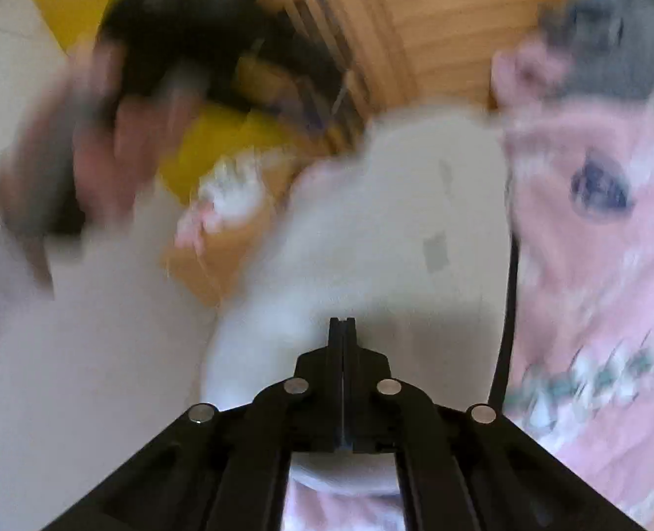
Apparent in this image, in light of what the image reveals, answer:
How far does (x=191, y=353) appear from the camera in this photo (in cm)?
100.3

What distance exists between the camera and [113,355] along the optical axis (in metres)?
0.75

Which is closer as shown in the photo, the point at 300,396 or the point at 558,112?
the point at 300,396

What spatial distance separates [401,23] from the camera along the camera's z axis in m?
0.48

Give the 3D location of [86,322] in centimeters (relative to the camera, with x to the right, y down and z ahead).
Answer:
(-74.0, 17.9, 70.7)

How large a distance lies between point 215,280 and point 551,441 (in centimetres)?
83.9

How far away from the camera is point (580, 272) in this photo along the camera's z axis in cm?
27.6

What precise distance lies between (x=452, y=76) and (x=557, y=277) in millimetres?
503

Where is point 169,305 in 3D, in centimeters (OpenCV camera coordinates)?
(-55.8, 14.2, 97.2)

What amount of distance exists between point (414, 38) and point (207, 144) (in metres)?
0.70

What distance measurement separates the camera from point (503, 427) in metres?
0.06

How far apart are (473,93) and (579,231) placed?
43.6 cm

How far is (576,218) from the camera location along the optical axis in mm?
304

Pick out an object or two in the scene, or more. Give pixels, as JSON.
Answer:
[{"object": "bedspread", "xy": [635, 291]}, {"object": "black cable", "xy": [507, 321]}]

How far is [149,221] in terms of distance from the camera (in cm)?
97.3

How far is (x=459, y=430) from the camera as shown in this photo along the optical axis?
0.07 metres

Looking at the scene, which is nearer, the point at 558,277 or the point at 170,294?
the point at 558,277

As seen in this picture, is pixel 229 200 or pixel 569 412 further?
pixel 229 200
